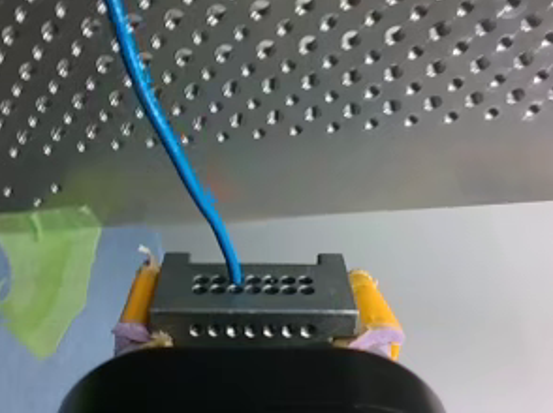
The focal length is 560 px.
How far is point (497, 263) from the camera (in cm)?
51.0
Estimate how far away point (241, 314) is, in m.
0.11
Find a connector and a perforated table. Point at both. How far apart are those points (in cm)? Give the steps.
Connector: at (254, 323), depth ≈ 11.1 cm
Perforated table: at (427, 66), depth ≈ 27.4 cm
Difference across the image ≈ 12.4 cm
Depth difference = 27.4 - 11.1 = 16.3 cm
Straight-line distance = sqrt(difference across the image^2 + depth difference^2) = sqrt(12.4^2 + 16.3^2) = 20.5 cm
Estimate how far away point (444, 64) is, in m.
0.27
